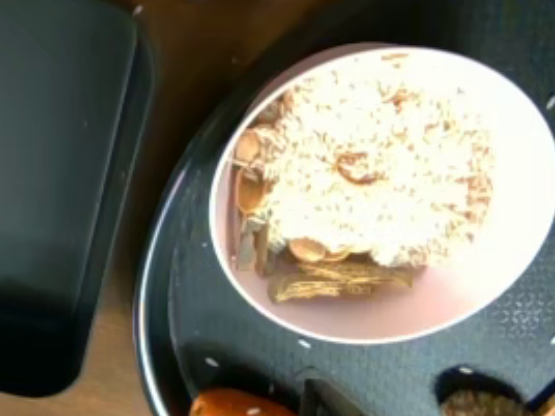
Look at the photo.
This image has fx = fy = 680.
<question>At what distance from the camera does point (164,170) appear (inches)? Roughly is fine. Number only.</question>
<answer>11</answer>
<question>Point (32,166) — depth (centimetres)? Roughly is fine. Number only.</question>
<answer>28</answer>
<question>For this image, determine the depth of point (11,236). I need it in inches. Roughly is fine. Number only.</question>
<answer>12</answer>
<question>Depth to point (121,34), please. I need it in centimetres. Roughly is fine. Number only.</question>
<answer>26</answer>
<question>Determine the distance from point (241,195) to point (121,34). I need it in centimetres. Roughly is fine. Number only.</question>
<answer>8</answer>
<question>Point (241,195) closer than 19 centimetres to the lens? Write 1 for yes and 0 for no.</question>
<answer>0</answer>
